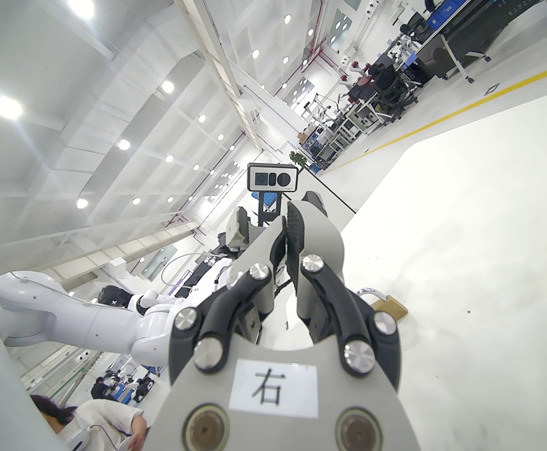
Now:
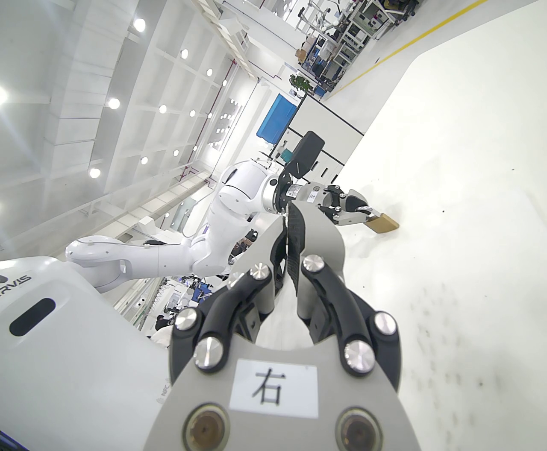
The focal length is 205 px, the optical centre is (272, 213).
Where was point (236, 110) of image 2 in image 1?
[237, 172]
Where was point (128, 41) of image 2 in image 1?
[154, 97]
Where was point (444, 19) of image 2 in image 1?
[427, 123]
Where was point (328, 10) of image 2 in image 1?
[329, 107]
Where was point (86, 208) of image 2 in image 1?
[60, 236]
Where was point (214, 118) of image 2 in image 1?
[215, 175]
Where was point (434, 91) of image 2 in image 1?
[433, 175]
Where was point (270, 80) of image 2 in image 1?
[273, 152]
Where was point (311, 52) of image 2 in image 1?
[311, 136]
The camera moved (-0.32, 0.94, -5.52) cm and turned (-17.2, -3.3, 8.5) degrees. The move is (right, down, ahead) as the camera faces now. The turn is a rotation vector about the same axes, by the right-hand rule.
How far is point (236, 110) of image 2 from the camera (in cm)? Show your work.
Same point in image 1: (237, 172)
Lens distortion: small
Corrected for the turn = (237, 172) rotated by (17.2, 3.3, -8.5) degrees = (235, 108)
Disparity in y = 108 − 110 = -2 px, too small to triangulate
Depth by eye ≈ 573.8 cm
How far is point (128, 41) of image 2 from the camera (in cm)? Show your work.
Same point in image 1: (154, 97)
Lens distortion: too large to triangulate
Depth by eye ≈ 270.1 cm
